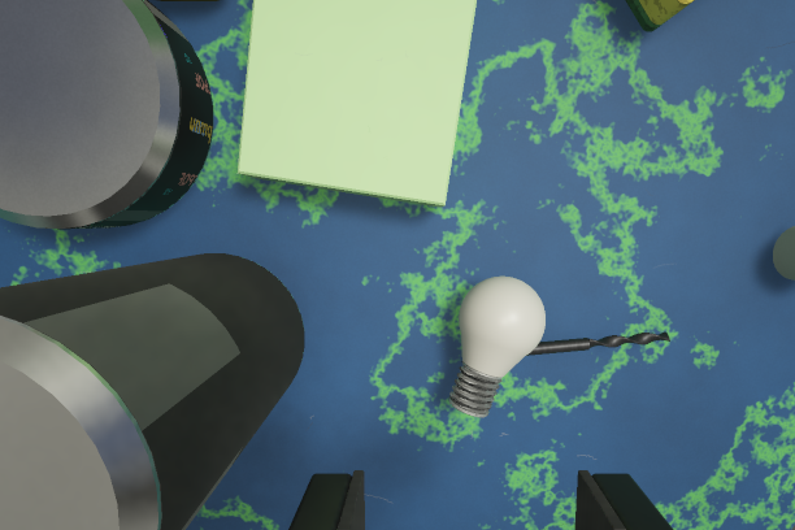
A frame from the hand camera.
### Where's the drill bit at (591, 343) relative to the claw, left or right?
Right.

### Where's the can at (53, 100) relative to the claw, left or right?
Left.

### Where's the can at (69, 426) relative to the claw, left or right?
Left.

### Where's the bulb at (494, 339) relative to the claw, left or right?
Right.

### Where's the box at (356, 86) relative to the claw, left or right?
Left.

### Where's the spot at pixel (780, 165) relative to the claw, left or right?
Right.

